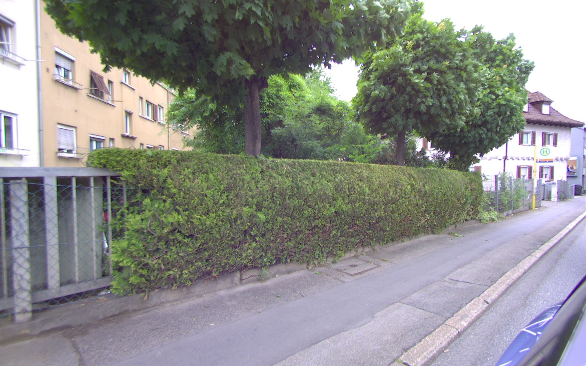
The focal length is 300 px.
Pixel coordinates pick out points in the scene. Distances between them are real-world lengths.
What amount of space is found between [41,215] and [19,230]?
0.97 ft

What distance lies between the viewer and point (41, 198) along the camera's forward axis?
8.75 feet

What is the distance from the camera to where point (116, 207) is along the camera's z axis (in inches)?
117

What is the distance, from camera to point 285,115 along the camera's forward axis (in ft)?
37.4

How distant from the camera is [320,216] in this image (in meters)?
4.58

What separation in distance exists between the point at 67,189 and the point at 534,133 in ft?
108

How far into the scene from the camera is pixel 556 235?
27.2 ft

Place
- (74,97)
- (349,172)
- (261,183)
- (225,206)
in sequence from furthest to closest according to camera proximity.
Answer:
(74,97) > (349,172) > (261,183) > (225,206)

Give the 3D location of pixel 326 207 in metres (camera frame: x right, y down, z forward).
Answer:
(0.57, 0.41, 4.62)

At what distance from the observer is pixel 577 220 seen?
11815mm

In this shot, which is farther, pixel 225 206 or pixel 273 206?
pixel 273 206

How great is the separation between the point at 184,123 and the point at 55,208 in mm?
10126

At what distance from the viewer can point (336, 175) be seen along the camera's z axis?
4.84 meters

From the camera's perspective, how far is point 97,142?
51.0 ft

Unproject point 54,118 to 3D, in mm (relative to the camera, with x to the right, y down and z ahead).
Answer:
(-9310, -2320, 12042)

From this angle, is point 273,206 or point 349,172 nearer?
point 273,206

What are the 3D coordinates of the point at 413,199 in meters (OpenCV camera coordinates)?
(2.65, 0.41, 6.46)

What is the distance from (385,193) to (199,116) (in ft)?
25.0

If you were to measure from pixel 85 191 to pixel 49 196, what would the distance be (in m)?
0.30

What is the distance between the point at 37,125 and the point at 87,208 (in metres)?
11.3

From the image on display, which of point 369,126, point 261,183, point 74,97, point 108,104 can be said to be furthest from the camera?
point 108,104

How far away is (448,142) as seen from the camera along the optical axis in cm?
986

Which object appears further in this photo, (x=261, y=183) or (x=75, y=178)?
(x=261, y=183)
